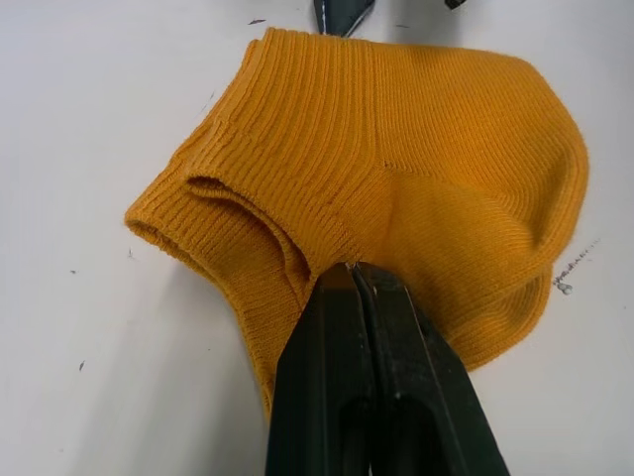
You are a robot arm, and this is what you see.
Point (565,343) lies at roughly 9.2 centimetres from the camera.
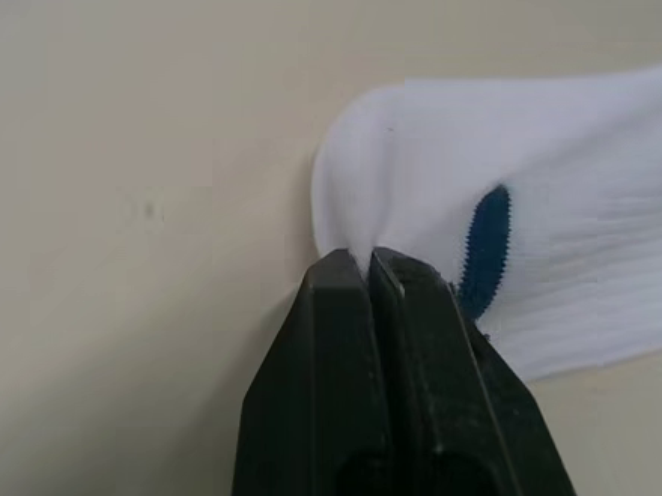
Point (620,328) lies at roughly 11.5 centimetres from the camera.
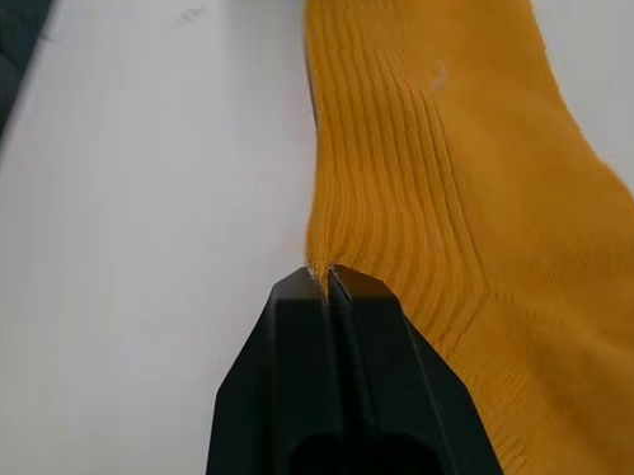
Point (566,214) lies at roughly 12.9 centimetres from the camera.
